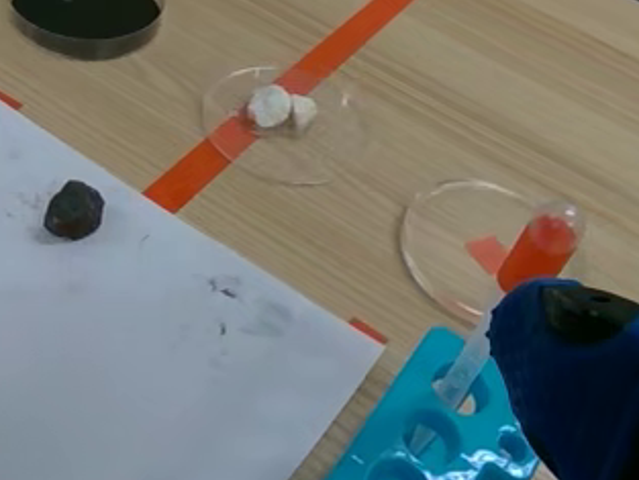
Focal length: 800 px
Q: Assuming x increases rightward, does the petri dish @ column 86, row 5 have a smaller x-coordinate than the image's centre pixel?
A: Yes.
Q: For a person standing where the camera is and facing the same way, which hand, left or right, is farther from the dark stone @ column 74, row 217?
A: Right.
